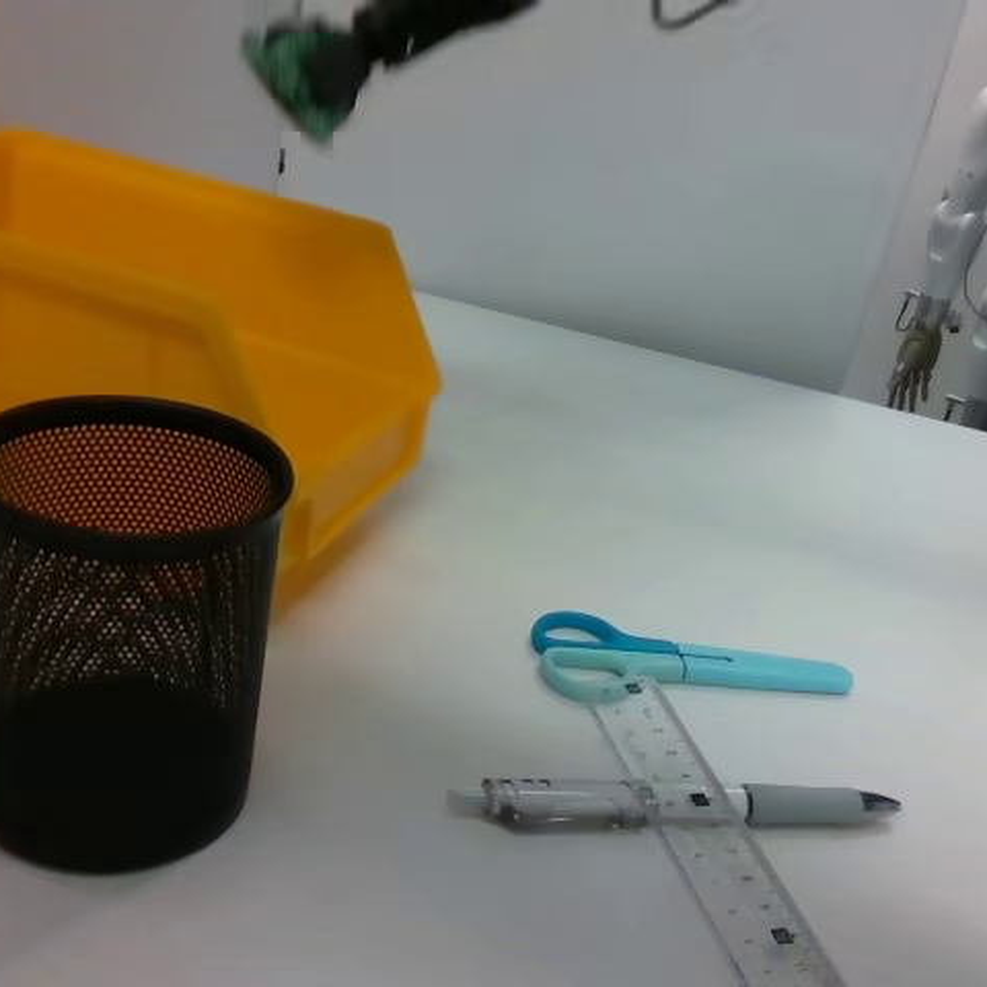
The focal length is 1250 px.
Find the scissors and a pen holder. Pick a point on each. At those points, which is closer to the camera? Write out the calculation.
Scissors: pixel (603, 648), depth ≈ 46.4 cm
Pen holder: pixel (124, 515), depth ≈ 36.7 cm
Compare the depths: 36.7 < 46.4
Closer to the camera: pen holder
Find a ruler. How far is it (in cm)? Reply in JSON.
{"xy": [759, 926], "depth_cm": 35.5}
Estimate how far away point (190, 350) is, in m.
0.410
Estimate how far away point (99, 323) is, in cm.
41.9
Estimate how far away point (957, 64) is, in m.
2.278
